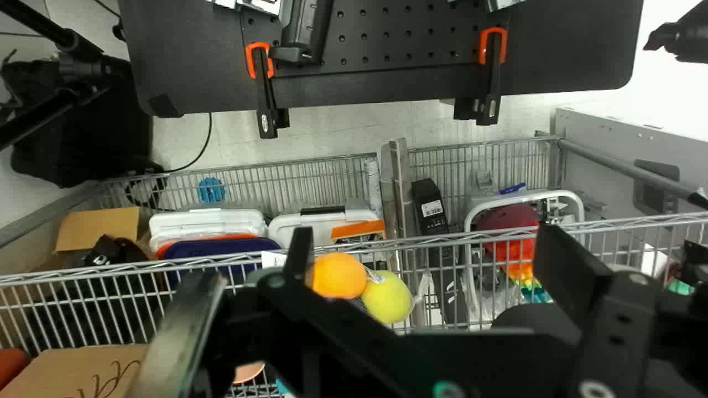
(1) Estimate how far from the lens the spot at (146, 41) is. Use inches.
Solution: ~18.7 inches
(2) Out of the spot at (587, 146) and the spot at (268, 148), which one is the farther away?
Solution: the spot at (268, 148)
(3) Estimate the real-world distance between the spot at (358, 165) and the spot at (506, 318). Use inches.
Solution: ~28.1 inches
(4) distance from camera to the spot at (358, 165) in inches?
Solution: ~49.0 inches
